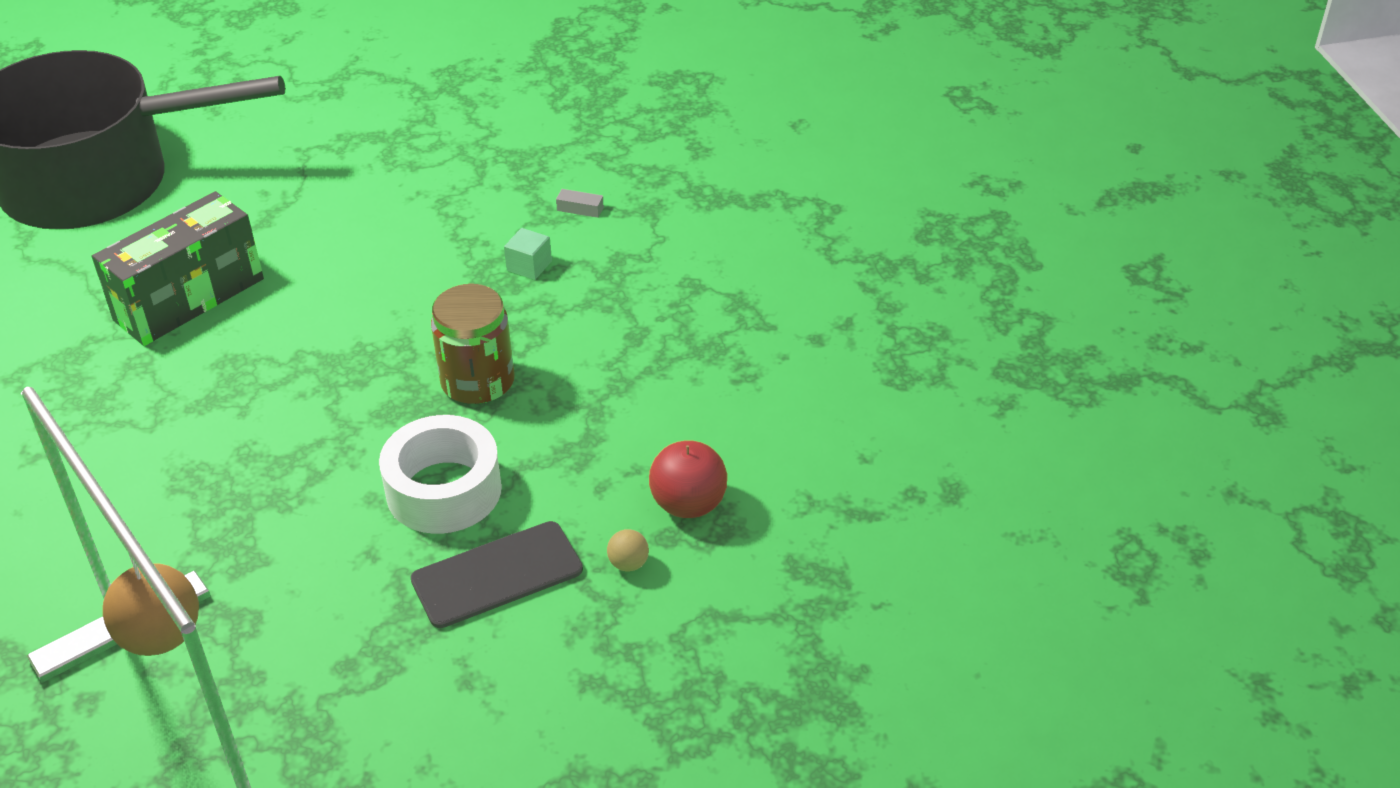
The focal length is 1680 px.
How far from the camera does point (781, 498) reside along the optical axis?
161.7 cm

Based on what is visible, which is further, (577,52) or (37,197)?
(577,52)

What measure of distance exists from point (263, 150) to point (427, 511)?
67.9 centimetres

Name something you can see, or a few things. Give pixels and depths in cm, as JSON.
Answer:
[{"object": "ball", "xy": [146, 613], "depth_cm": 122.6}, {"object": "box", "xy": [178, 267], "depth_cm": 176.4}]

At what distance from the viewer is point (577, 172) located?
2000mm

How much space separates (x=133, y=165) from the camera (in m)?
1.929

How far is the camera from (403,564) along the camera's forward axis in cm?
156.1

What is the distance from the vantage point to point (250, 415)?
1706 millimetres

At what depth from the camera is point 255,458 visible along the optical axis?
166.2 cm

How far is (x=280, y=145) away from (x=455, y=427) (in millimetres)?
605

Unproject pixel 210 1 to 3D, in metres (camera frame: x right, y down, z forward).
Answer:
(-0.667, -0.535, 2.290)

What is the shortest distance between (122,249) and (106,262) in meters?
0.024

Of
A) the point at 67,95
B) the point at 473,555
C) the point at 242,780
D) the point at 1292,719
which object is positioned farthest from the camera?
the point at 67,95

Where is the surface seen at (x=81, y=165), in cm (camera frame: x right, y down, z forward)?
(-69.1, -25.5, 187.8)

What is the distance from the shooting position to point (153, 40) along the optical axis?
87.39 inches

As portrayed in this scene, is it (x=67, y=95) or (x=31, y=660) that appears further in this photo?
(x=67, y=95)

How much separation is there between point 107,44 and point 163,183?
339mm

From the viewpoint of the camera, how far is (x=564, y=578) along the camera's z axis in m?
1.539
